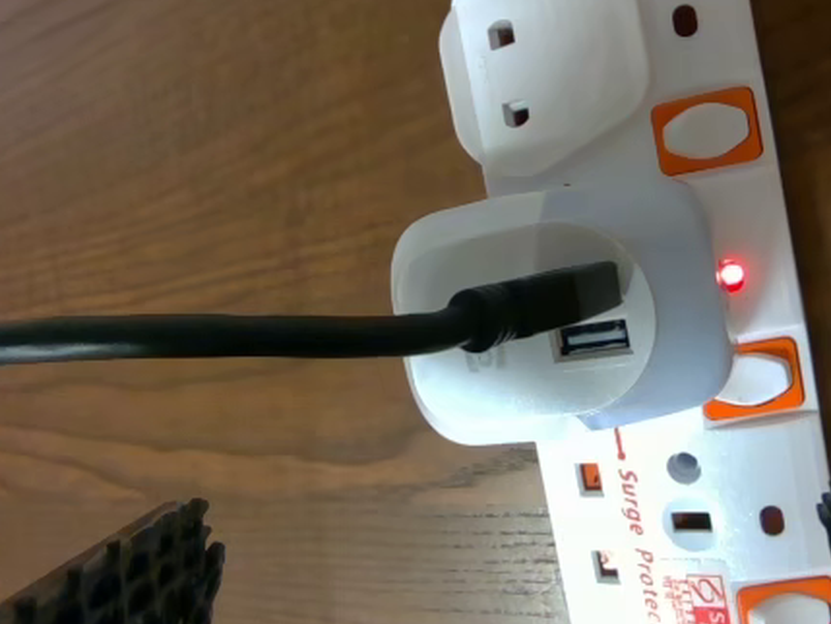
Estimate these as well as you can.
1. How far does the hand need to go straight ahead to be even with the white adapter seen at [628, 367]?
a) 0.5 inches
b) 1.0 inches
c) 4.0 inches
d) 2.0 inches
b
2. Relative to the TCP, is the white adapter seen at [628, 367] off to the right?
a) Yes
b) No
a
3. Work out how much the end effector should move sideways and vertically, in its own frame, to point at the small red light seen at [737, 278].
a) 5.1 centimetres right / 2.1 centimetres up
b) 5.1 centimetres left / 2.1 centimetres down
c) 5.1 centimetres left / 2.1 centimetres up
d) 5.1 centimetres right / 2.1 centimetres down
a
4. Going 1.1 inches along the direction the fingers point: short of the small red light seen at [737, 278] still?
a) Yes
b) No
a
